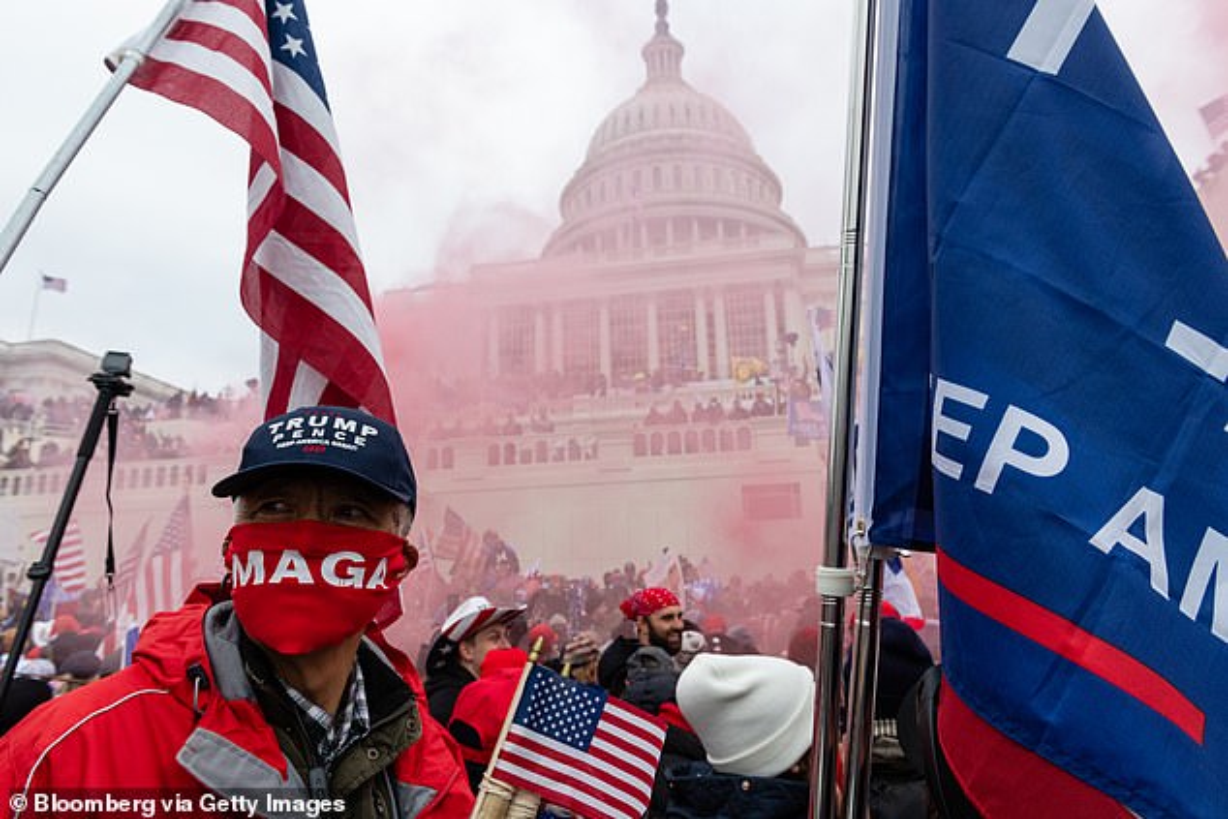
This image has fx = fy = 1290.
How far off is the red maga face mask @ (310, 581) from whoever took this picture?
1.39m
How far off is the white knit beanie @ (748, 711) from whoever took this picture?
1.97m
How far off is the navy blue baseball cap @ (326, 450) from whoever took this picture?
1.40m
How far off is the spot at (1095, 349) from whoever took this picture?
1.39m
How far off is the spot at (1041, 543) from whoever took this picture?
1.34m
How far off is the spot at (1180, 699) from whoever took this picture?
1.31m
